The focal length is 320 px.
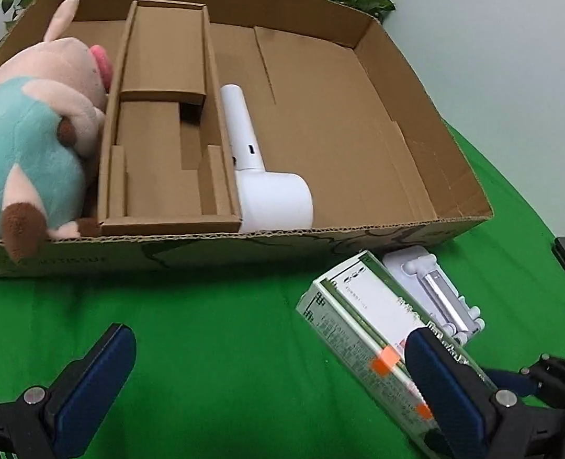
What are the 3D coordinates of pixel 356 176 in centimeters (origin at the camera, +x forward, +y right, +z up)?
(31.7, 7.4, 5.2)

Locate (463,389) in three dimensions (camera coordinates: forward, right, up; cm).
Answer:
(6.8, 4.8, -4.2)

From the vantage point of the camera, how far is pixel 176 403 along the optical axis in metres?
0.158

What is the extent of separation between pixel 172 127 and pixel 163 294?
0.121m

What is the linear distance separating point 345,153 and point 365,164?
25 mm

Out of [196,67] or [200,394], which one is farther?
[196,67]

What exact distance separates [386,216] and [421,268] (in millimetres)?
69

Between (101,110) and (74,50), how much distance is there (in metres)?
0.049

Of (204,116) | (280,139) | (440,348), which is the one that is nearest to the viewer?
(440,348)

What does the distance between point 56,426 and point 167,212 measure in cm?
15.0

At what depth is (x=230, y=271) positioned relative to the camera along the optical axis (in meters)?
0.223

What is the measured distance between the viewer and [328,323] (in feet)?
0.657

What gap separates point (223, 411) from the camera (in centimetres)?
16.5

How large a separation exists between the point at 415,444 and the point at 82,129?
0.295 m

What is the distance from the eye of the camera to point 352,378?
0.202 metres

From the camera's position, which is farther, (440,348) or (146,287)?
(146,287)

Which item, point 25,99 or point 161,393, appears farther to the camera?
point 161,393

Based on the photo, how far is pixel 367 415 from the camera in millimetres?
187

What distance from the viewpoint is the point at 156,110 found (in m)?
0.224

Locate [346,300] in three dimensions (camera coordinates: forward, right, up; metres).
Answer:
(0.192, 0.039, -0.043)

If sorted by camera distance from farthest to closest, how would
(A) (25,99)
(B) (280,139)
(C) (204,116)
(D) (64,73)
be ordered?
1. (B) (280,139)
2. (C) (204,116)
3. (D) (64,73)
4. (A) (25,99)

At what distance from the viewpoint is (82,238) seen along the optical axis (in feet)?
0.452

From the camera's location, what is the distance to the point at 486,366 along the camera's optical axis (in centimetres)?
23.0
